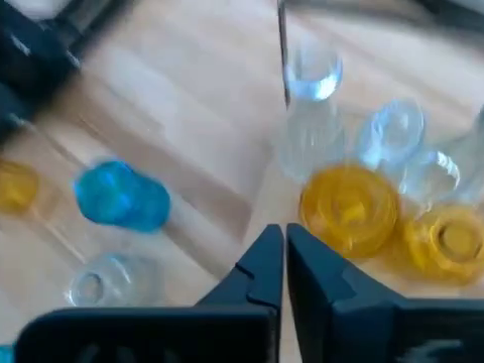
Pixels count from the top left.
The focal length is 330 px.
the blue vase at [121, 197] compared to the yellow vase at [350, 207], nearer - the yellow vase
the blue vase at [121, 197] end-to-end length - 102 mm
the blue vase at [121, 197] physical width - 59 mm
